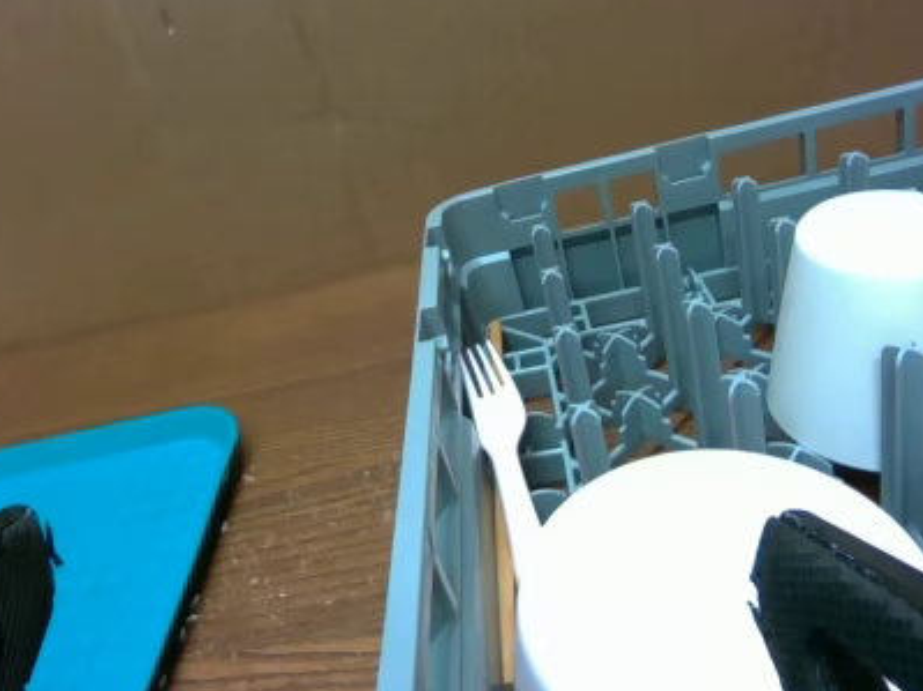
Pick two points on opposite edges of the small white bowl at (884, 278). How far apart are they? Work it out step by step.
Actual size ~ 11.8 cm
Edge pixels: (879, 190), (879, 470)
Size in the image = 470 - 190 = 280 px
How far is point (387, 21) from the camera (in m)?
0.559
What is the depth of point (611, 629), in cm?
17.6
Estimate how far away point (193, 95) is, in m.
0.599
